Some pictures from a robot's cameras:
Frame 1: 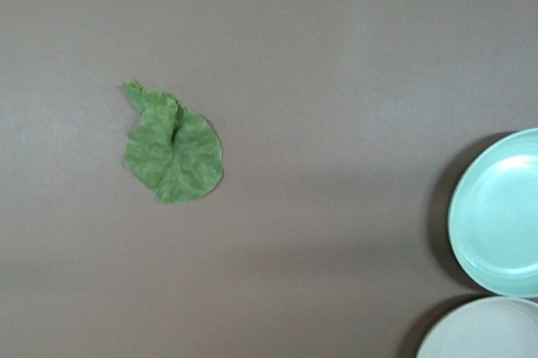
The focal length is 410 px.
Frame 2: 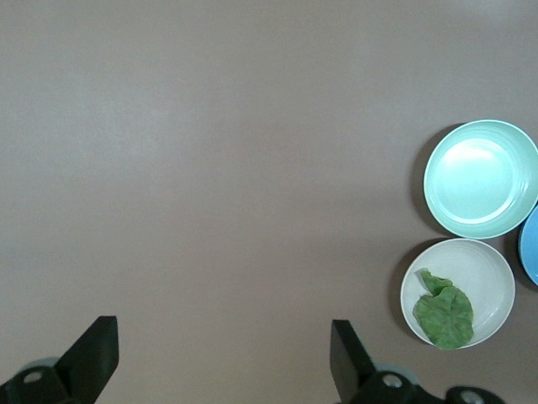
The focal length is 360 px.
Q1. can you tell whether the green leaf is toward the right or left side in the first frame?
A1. left

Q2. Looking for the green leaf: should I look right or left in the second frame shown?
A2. right

